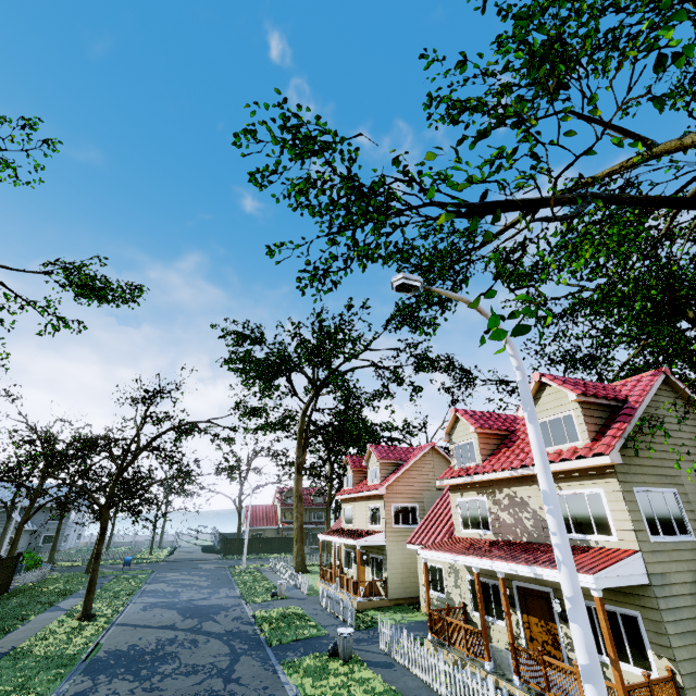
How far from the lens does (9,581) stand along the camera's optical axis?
939 inches

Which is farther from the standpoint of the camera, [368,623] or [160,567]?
[160,567]

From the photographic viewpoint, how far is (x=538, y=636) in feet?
38.0

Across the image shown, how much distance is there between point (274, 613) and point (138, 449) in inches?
490

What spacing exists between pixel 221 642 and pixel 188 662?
247cm

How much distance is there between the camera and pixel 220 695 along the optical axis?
1076 cm

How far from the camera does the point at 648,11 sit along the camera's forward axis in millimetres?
8773

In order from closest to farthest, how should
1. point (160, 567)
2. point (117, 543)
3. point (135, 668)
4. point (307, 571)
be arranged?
point (135, 668) < point (307, 571) < point (160, 567) < point (117, 543)

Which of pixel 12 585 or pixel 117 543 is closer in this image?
pixel 12 585

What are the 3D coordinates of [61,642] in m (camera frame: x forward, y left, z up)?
(15.05, 12.40, -12.73)

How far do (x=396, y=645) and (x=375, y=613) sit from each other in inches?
261

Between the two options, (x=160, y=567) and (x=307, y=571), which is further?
(x=160, y=567)

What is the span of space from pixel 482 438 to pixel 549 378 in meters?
4.56

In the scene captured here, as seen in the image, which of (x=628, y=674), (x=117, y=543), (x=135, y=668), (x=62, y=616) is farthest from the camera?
(x=117, y=543)

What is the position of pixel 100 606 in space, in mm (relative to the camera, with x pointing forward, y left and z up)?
(21172, 15052, -15714)

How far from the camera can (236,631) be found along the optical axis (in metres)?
16.8

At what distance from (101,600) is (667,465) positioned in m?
31.0

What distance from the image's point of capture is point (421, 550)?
1484 centimetres

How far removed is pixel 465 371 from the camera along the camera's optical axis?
34.4 metres

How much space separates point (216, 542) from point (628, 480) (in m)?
73.1

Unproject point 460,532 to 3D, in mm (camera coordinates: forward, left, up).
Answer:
(15680, -5071, -8305)

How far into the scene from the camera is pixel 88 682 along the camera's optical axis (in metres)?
11.7

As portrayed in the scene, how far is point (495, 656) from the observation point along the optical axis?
473 inches
